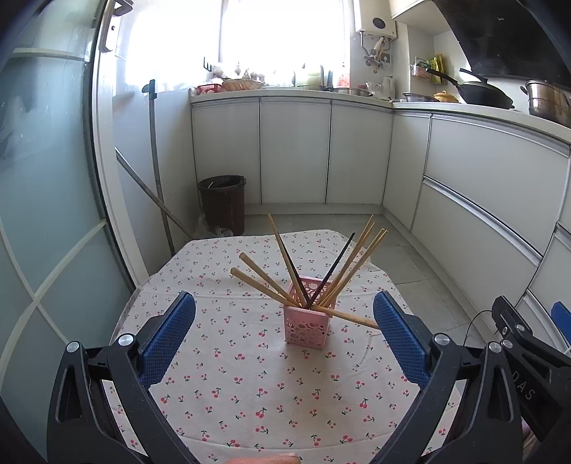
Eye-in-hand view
1. Which is the far one, the table near [200, 400] or the surface at [246, 165]?
surface at [246, 165]
2. Range to the surface at [239, 117], in m? Roughly is fine.
1.09
3. Seen from the camera, which is farther off, the surface at [170, 126] or the surface at [316, 304]?
surface at [170, 126]
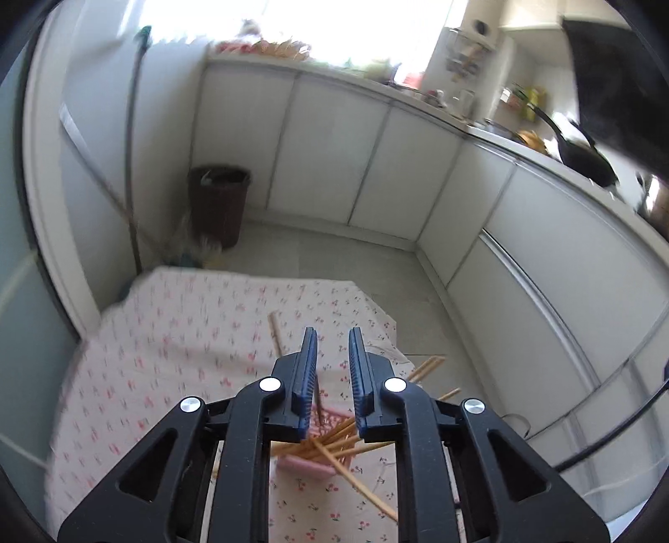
4. Which is the far one, the cherry-print cloth near [176, 334] or the pink holder near [312, 466]?
cherry-print cloth
5. Range to the brown bin near [218, 203], in m? Roughly is fine.
0.83
6. Seen from the camera, which is farther off, the surface at [458, 334] or the surface at [261, 205]?
surface at [261, 205]
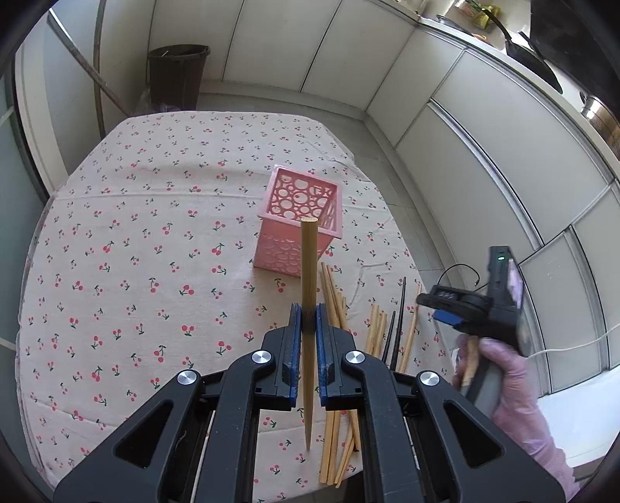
7. Which is the far one, the surface at [341, 280] or the pink holder near [281, 243]?
surface at [341, 280]
8. Range to the cloth near [155, 232], in m? Roughly is fine.
0.26
9. Seen from the camera, which is farther off, the surface at [268, 404] or the surface at [496, 179]?
surface at [496, 179]
